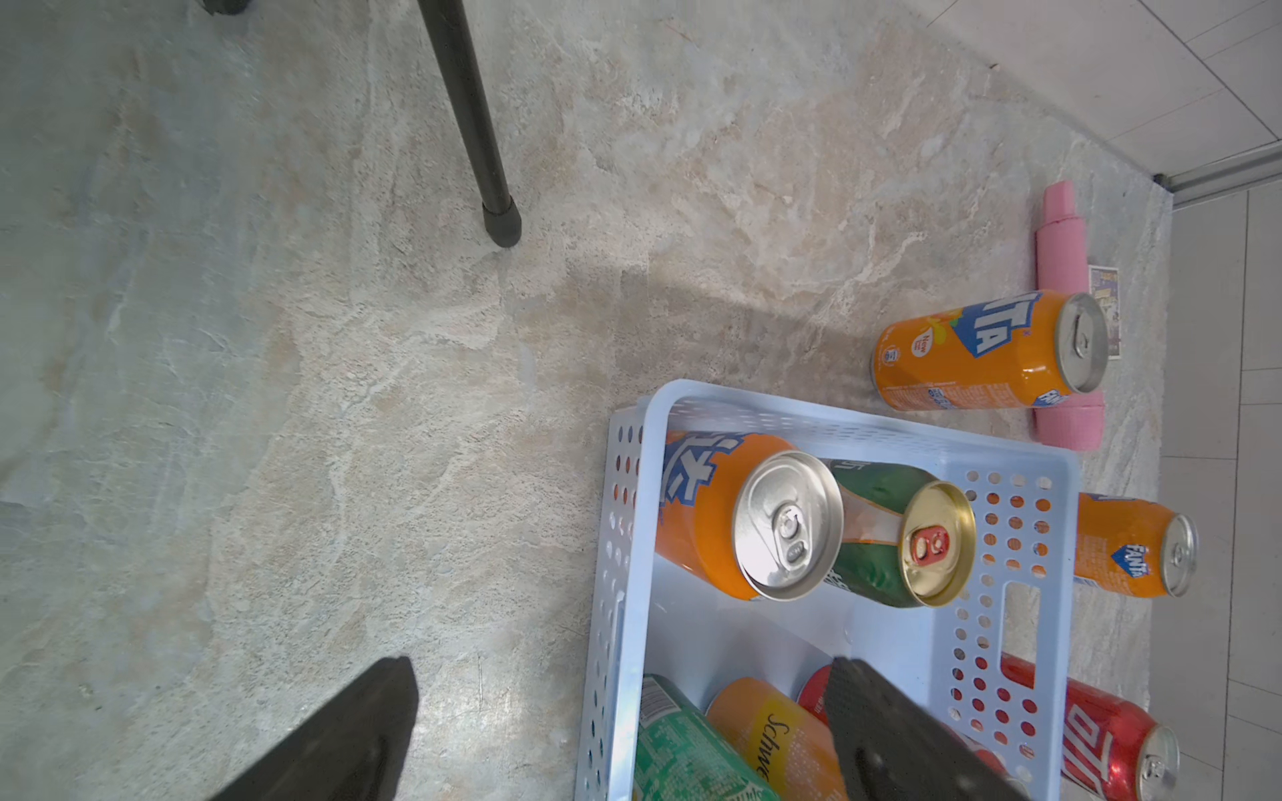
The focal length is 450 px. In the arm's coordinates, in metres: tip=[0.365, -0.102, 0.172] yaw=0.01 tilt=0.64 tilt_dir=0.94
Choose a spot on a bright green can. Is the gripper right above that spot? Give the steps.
Bright green can: pixel (692, 765)
Where the gripper would land: (502, 530)
Gap right in the picture ≈ 0.070 m
Gap up in the picture ≈ -0.088 m
Picture right, in the arm's axes = (cos(yaw), sin(yaw)) = (cos(0.01), sin(0.01)) = (1.000, 0.010)
Picture up, in the arm's axes = (-sin(yaw), cos(yaw)) = (-0.010, 1.000)
Move = gap right × picture right + gap up × picture up = 0.070 × (1.000, 0.010) + (-0.088) × (-0.010, 1.000) = (0.071, -0.087) m
Target = tip + move = (0.365, -0.102) + (0.071, -0.087) = (0.436, -0.189) m
Length of the move = √(0.071² + (-0.087)²) = 0.112 m
Lined up (within 0.02 m)? 0.112 ≥ 0.02, so no
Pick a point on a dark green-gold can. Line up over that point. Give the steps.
Dark green-gold can: pixel (905, 560)
Where the gripper would land: (502, 530)
Gap right in the picture ≈ 0.155 m
Gap up in the picture ≈ -0.004 m
Picture right, in the arm's axes = (cos(yaw), sin(yaw)) = (cos(0.01), sin(0.01)) = (1.000, 0.010)
Picture up, in the arm's axes = (-sin(yaw), cos(yaw)) = (-0.010, 1.000)
Move = gap right × picture right + gap up × picture up = 0.155 × (1.000, 0.010) + (-0.004) × (-0.010, 1.000) = (0.155, -0.002) m
Target = tip + move = (0.365, -0.102) + (0.155, -0.002) = (0.520, -0.104) m
Length of the move = √(0.155² + (-0.002)²) = 0.155 m
Lined up before moving (within 0.02 m)? 0.155 ≥ 0.02, so no
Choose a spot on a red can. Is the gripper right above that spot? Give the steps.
Red can: pixel (1119, 749)
Where the gripper would land: (502, 530)
Gap right in the picture ≈ 0.387 m
Gap up in the picture ≈ -0.147 m
Picture right, in the arm's axes = (cos(yaw), sin(yaw)) = (cos(0.01), sin(0.01)) = (1.000, 0.010)
Picture up, in the arm's axes = (-sin(yaw), cos(yaw)) = (-0.010, 1.000)
Move = gap right × picture right + gap up × picture up = 0.387 × (1.000, 0.010) + (-0.147) × (-0.010, 1.000) = (0.388, -0.143) m
Target = tip + move = (0.365, -0.102) + (0.388, -0.143) = (0.753, -0.245) m
Length of the move = √(0.388² + (-0.143)²) = 0.414 m
Lined up (within 0.02 m)? 0.414 ≥ 0.02, so no
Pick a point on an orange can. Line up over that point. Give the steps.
Orange can: pixel (1017, 352)
Where the gripper would land: (502, 530)
Gap right in the picture ≈ 0.271 m
Gap up in the picture ≈ 0.092 m
Picture right, in the arm's axes = (cos(yaw), sin(yaw)) = (cos(0.01), sin(0.01)) = (1.000, 0.010)
Picture up, in the arm's axes = (-sin(yaw), cos(yaw)) = (-0.010, 1.000)
Move = gap right × picture right + gap up × picture up = 0.271 × (1.000, 0.010) + 0.092 × (-0.010, 1.000) = (0.270, 0.095) m
Target = tip + move = (0.365, -0.102) + (0.270, 0.095) = (0.635, -0.007) m
Length of the move = √(0.270² + 0.095²) = 0.286 m
Lined up before moving (within 0.02 m)? 0.286 ≥ 0.02, so no
